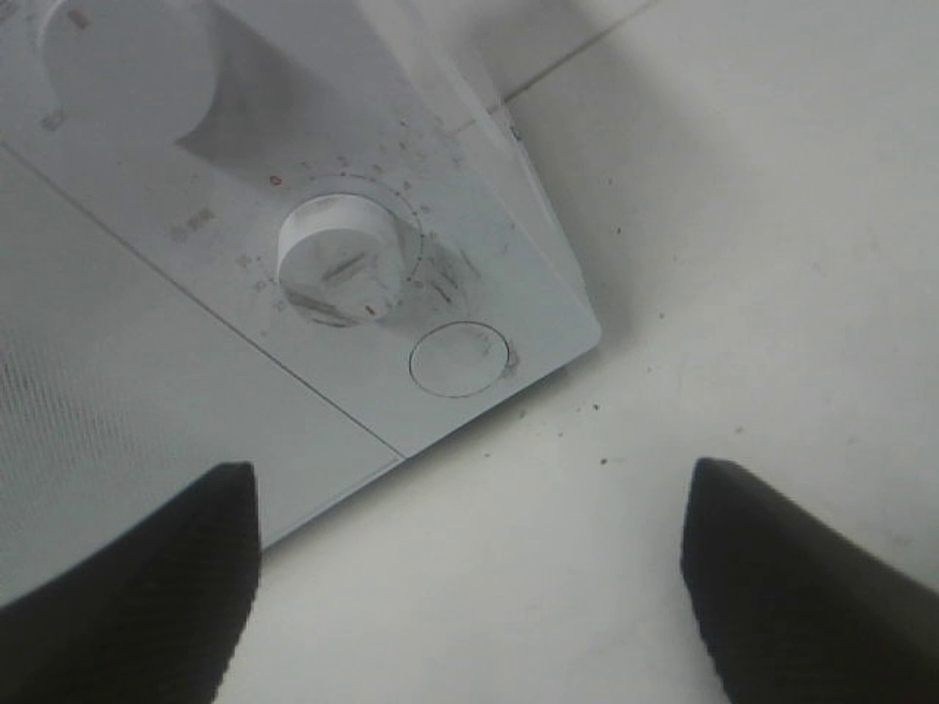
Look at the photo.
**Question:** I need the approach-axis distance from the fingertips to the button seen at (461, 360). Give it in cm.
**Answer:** About 13.6 cm.

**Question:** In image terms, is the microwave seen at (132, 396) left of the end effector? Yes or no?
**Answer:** Yes.

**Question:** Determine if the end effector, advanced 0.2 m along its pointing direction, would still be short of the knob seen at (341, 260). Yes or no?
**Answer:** No.

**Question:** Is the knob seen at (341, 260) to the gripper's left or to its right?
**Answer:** Left.

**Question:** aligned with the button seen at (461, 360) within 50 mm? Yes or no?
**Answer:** Yes.

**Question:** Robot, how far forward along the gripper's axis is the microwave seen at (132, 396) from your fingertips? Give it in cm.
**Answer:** About 12.3 cm.

